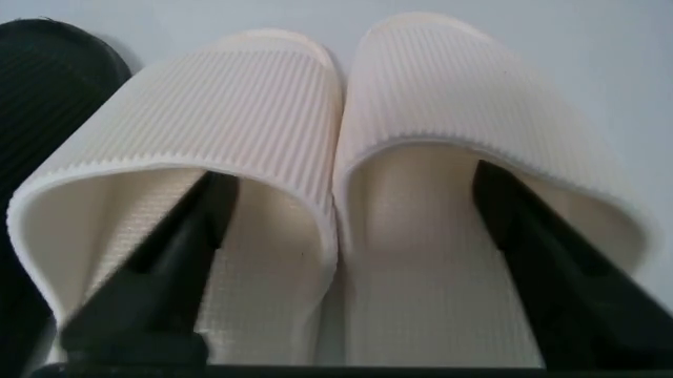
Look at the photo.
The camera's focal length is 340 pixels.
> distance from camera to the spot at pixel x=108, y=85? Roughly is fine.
17 cm.
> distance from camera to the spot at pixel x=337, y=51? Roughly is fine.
18 cm.
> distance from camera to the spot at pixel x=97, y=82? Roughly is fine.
17 cm.
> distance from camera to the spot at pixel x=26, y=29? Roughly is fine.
17 cm.
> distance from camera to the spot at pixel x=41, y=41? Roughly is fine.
17 cm.
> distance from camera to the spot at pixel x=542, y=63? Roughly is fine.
19 cm.
